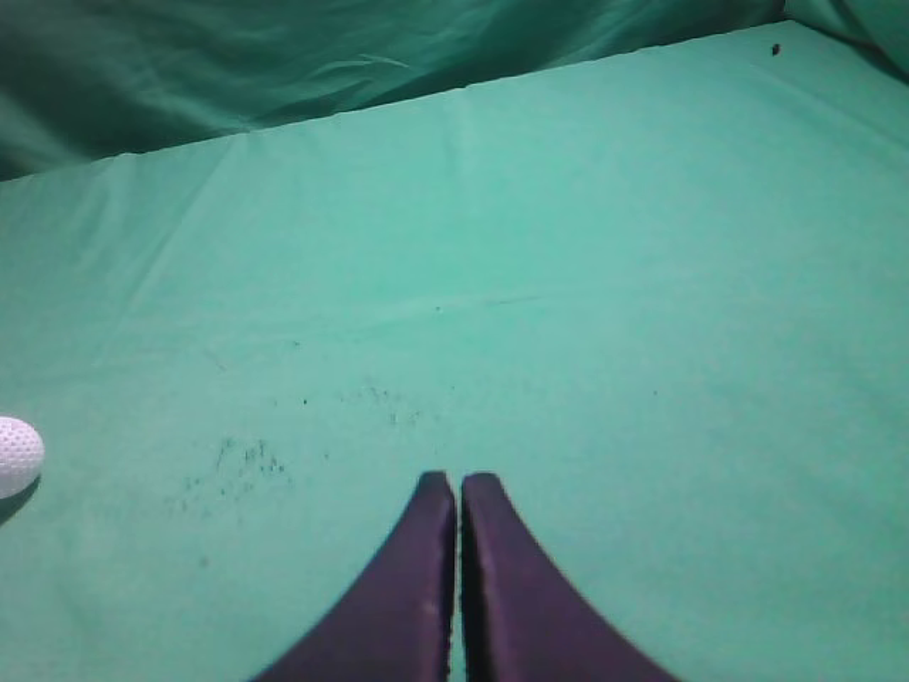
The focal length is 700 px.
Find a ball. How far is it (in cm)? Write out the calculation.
Position in the image: (20, 441)
Edge pixels: (22, 421), (22, 489)
Size in the image = 489 − 421 = 68 px
Actual size ≈ 3.3 cm
Distance = focal length × actual size / size in the image = 700 × 3.3 / 68 = 34.0 cm
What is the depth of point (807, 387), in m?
0.298
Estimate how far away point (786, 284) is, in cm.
35.2
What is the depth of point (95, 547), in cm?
31.6
